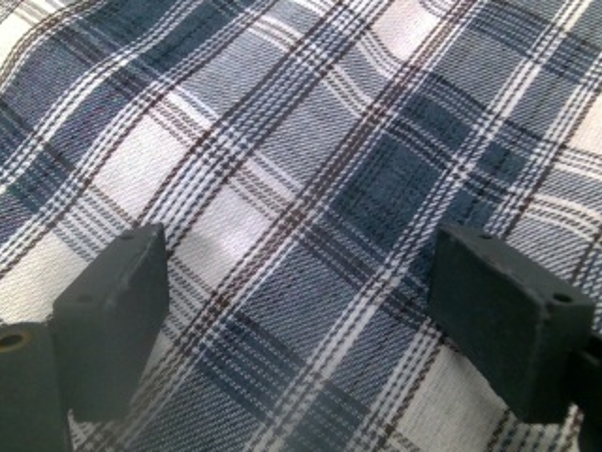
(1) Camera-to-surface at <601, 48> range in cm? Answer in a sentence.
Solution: The distance between the lens and the surface at <601, 48> is 15.7 cm.
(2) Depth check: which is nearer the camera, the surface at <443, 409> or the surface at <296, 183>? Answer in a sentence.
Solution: Of the surface at <443, 409> and the surface at <296, 183>, the shallower in depth is the surface at <443, 409>.
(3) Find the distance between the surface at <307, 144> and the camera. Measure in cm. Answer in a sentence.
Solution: The distance between the lens and the surface at <307, 144> is 13.9 cm.
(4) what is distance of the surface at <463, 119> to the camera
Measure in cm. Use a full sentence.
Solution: The camera's distance to the surface at <463, 119> comes out to 14.5 cm.
